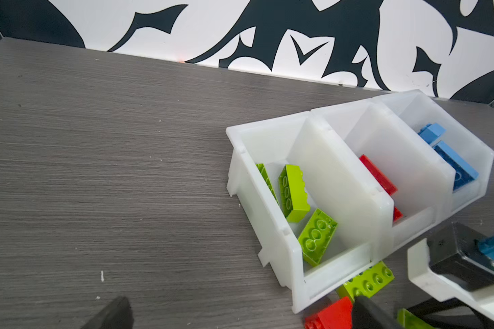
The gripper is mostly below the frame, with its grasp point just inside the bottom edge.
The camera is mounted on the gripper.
The left/right displacement of the blue brick at column 465, row 172 relative to the tool tip is 12.6 inches right.
The depth of the lime green lego at column 296, row 206 is 10.5 inches.
The distance between the lens and the blue brick at column 465, row 172 is 12.5 inches.
The side of the gripper that the lime green lego at column 296, row 206 is on is the right.
